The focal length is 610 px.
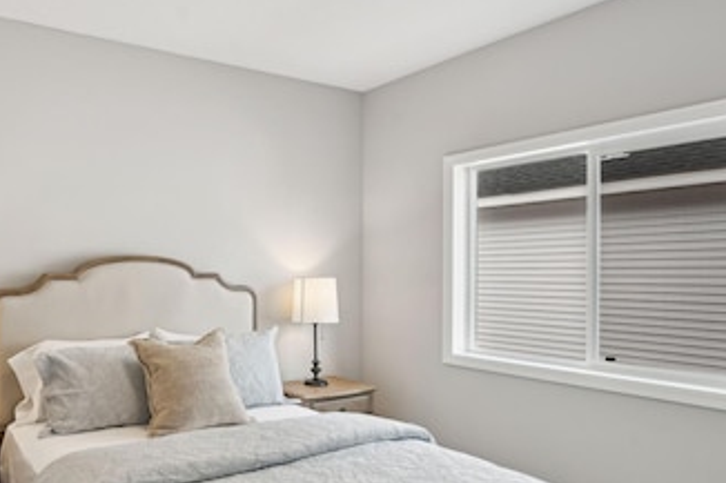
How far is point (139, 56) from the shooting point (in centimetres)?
333

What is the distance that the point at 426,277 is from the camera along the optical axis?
402cm

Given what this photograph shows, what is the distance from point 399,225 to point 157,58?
6.12 feet

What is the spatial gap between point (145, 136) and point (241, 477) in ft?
7.02

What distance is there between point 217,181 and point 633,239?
7.23ft

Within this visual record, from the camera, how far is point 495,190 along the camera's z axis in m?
3.91

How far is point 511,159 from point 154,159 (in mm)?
1988

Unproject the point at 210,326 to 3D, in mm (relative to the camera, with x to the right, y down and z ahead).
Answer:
(-900, 495, 3436)

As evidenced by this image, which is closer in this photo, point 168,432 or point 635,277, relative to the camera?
point 168,432

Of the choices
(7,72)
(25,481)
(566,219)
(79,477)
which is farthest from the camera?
(566,219)

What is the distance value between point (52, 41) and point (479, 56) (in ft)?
7.78

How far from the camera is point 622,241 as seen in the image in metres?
3.33

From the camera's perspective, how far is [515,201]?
379 centimetres

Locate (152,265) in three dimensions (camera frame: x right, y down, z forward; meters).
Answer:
(-1.17, 0.13, 3.23)

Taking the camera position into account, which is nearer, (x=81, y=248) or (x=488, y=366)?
(x=81, y=248)

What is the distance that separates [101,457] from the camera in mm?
1845

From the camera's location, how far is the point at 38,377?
248 cm

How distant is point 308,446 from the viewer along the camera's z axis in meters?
2.18

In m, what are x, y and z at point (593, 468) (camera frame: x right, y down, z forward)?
(1.08, 1.12, 3.23)

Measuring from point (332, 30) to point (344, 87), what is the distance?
1.04m

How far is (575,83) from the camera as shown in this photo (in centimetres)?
340

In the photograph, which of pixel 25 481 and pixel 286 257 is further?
pixel 286 257

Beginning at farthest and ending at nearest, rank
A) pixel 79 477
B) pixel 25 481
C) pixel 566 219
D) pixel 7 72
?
pixel 566 219
pixel 7 72
pixel 25 481
pixel 79 477
